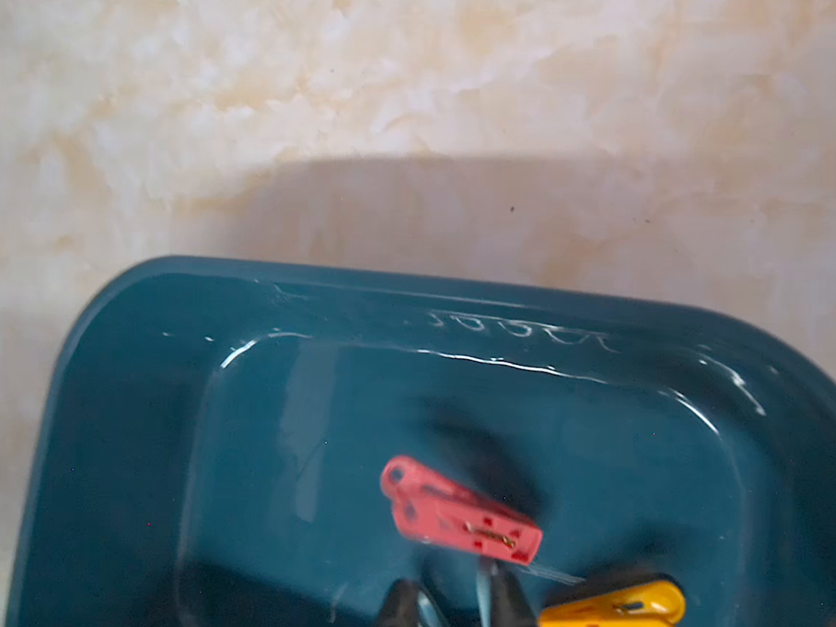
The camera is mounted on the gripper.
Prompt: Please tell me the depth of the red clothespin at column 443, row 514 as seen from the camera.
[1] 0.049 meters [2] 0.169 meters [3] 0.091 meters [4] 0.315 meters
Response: 2

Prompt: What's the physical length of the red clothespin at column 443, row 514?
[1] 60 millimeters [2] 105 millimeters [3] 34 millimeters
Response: 1

